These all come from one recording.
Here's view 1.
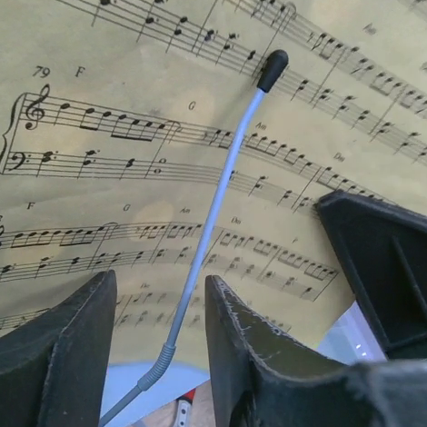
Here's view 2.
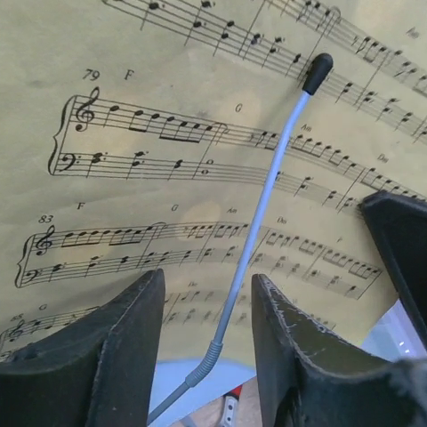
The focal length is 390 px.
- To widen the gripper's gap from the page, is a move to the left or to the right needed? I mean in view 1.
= right
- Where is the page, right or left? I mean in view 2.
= left
